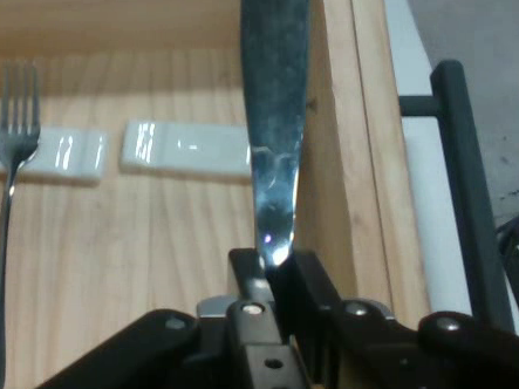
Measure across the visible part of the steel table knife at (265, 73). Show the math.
Real span: about 1.6 cm
Opposite edges: (243, 73), (307, 74)
Span in pixels = sqrt((307 - 243)^2 + (74 - 73)^2) = 64 px
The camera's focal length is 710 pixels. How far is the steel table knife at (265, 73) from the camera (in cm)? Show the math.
Distance = focal length * real span / span in pixels = 710 * 1.6 / 64 = 17.8 cm
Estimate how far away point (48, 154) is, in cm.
47.4
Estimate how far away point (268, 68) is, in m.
0.176
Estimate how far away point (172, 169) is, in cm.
46.7
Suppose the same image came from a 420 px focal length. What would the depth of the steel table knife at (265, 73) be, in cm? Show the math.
Distance = focal length * real span / span in pixels = 420 * 1.6 / 64 = 10.5 cm
